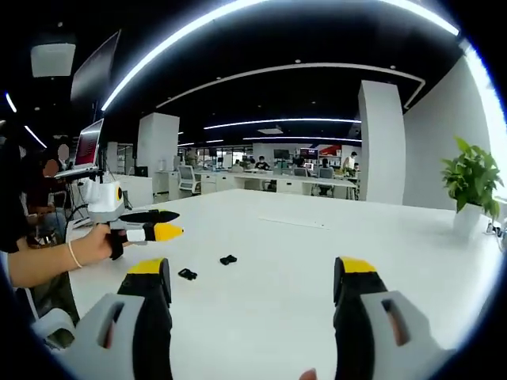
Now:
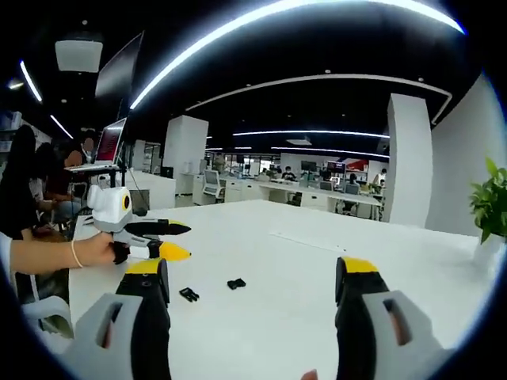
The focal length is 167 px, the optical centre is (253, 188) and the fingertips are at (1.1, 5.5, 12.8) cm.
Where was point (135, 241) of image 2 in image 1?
[130, 225]
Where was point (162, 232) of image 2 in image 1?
[154, 220]
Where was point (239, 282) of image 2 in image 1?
[230, 258]
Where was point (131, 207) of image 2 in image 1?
[124, 200]
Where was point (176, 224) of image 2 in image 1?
[166, 211]
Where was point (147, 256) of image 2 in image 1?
[143, 238]
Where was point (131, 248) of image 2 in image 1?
[127, 233]
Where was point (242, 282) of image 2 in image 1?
[233, 258]
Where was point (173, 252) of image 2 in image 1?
[166, 231]
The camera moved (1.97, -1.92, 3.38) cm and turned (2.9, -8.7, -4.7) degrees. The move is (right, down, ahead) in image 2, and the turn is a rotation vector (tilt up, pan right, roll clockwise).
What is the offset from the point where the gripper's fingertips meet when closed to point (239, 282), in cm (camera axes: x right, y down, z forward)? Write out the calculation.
In image 1: (230, 258)
Lens distortion: too large to triangulate
Estimated depth ~ 26.8 cm
Right of the camera ~ -2.4 cm
Down from the camera ~ 17.0 cm
From the fingertips = (right, down, depth) - fingertips = (-2.4, 17.0, 26.8) - (1.1, 5.5, 12.8) = (-3.5, 11.5, 14.0) cm
Between the fingers? no
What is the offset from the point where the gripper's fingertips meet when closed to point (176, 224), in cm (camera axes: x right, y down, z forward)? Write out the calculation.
In image 1: (166, 211)
Lens distortion: too large to triangulate
Estimated depth ~ 30.3 cm
Right of the camera ~ -15.3 cm
Down from the camera ~ 7.1 cm
From the fingertips = (right, down, depth) - fingertips = (-15.3, 7.1, 30.3) - (1.1, 5.5, 12.8) = (-16.4, 1.6, 17.5) cm
Between the fingers? no
